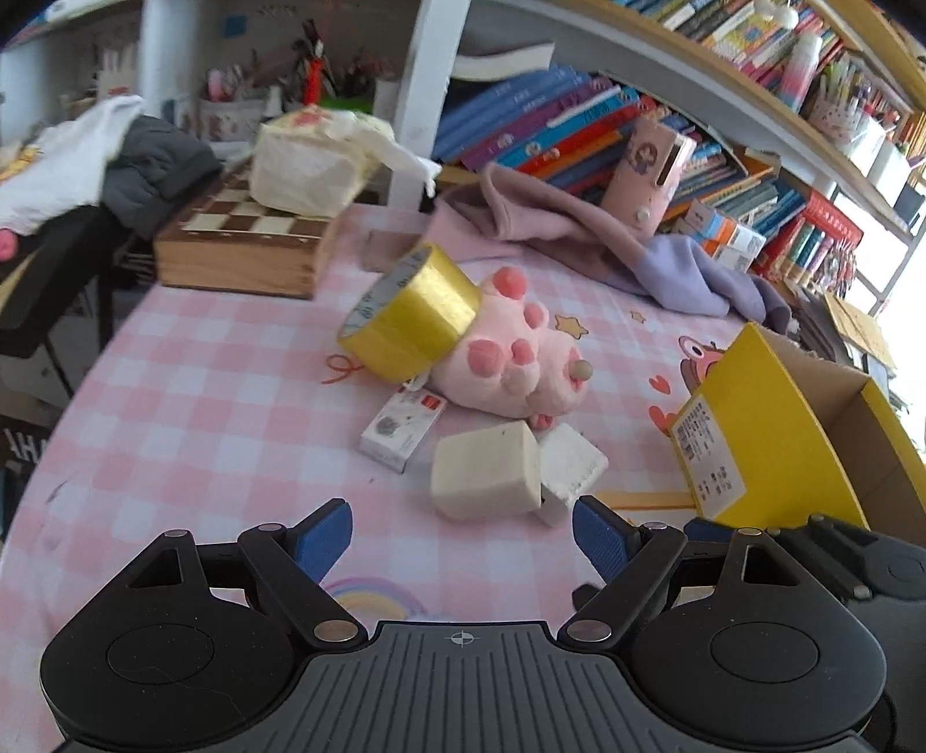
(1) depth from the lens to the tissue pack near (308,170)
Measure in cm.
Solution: 29.4 cm
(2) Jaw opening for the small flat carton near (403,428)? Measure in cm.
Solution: 3.1 cm
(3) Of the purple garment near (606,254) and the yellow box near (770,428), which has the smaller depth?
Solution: The yellow box
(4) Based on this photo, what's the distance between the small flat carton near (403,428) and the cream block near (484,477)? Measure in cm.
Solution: 6.4 cm
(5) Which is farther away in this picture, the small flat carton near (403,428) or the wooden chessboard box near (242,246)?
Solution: The wooden chessboard box
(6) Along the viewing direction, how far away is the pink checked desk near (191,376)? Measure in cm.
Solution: 25.1 cm
